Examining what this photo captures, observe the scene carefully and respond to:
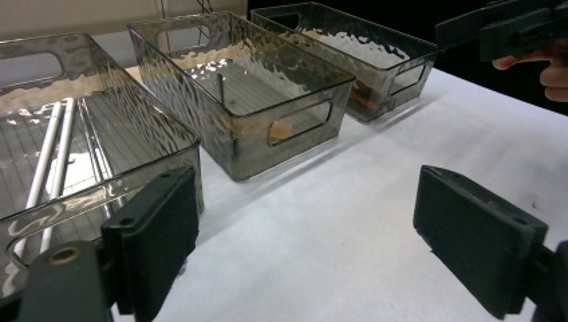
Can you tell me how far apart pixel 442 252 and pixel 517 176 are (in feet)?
1.122

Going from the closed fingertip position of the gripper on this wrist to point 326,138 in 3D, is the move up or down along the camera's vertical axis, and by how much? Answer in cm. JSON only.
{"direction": "up", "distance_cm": 3.4}

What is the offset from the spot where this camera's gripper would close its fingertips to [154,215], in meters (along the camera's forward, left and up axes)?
(-0.043, 0.041, -0.006)

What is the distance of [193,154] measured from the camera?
0.666ft

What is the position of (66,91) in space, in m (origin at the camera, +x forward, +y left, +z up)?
(0.355, 0.268, 0.086)

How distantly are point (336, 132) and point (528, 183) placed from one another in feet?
0.726

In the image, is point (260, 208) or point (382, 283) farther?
point (260, 208)

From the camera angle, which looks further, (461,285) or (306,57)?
(306,57)

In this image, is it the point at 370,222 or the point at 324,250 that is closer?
the point at 324,250

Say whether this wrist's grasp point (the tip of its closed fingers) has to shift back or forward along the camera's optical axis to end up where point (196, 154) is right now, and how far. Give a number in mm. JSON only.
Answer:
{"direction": "forward", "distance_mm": 92}

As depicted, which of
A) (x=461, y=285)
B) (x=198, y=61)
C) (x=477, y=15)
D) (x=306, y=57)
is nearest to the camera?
(x=461, y=285)

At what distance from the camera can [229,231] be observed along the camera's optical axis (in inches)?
9.47

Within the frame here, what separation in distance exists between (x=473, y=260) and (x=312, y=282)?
16.4 centimetres

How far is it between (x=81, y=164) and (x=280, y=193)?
0.194 m

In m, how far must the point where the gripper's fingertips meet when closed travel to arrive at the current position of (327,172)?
0.196

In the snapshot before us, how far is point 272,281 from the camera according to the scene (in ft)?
0.695

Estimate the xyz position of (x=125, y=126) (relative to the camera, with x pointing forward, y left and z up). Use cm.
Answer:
(32.7, 17.9, 3.9)

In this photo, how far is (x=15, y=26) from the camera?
2.448ft

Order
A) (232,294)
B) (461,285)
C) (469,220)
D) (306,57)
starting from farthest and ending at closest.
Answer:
(306,57), (461,285), (232,294), (469,220)

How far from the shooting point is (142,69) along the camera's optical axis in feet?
1.261

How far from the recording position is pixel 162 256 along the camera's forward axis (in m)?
0.074

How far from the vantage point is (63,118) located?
1.075 feet

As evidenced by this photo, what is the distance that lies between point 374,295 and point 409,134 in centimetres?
23.2

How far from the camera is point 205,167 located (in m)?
0.295

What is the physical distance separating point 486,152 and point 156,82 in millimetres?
423

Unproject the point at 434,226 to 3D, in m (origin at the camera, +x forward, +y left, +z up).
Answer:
(0.077, -0.040, -0.017)

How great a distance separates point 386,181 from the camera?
30.4 cm
